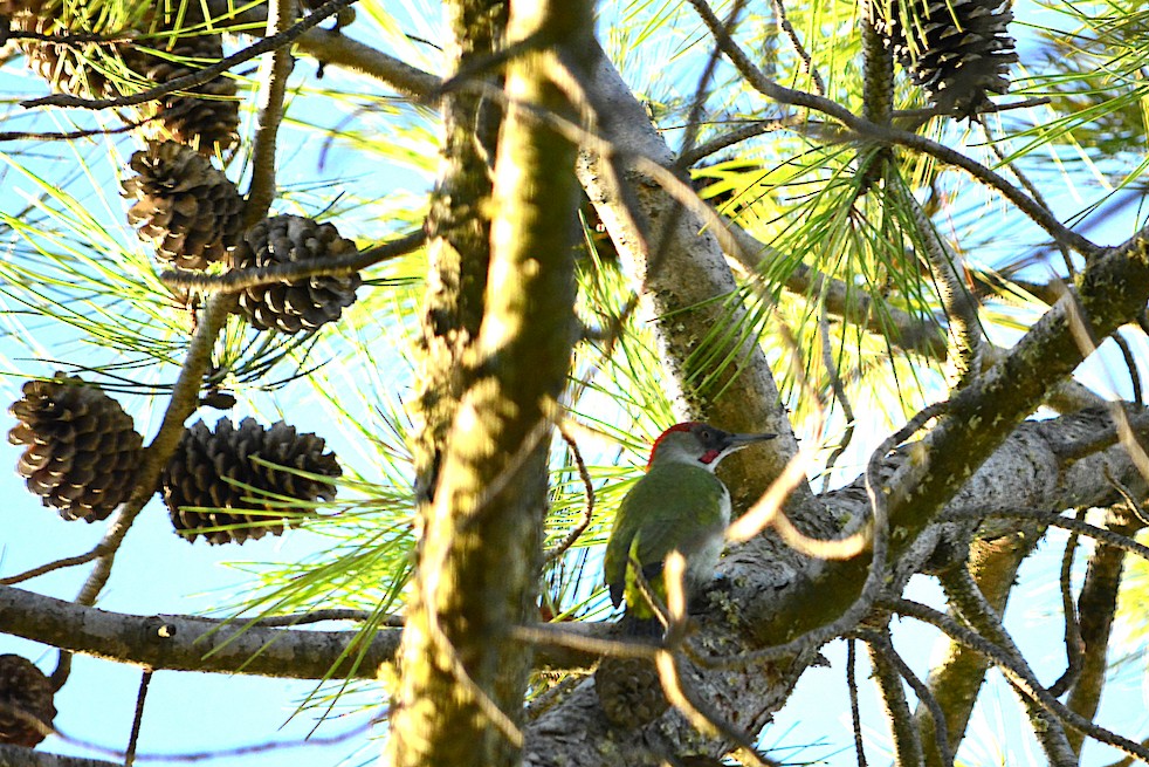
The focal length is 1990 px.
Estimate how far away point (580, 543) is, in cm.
170.2
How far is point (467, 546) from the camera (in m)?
0.963
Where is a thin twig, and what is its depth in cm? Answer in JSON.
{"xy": [1080, 720], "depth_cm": 123.0}
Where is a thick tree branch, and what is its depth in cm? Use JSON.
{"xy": [680, 285], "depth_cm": 153.5}
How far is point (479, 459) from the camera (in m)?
0.956
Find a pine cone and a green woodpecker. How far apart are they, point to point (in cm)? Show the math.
Pine cone: at (243, 480), depth ≈ 157.2 cm
Green woodpecker: at (673, 515), depth ≈ 162.3 cm
Offset in the image plane ≈ 34.0 cm
Depth offset = 162.3 − 157.2 = 5.1 cm
Total distance = √(offset in the image plane² + depth offset²) = √(34.0² + 5.1²) = 34.4 cm
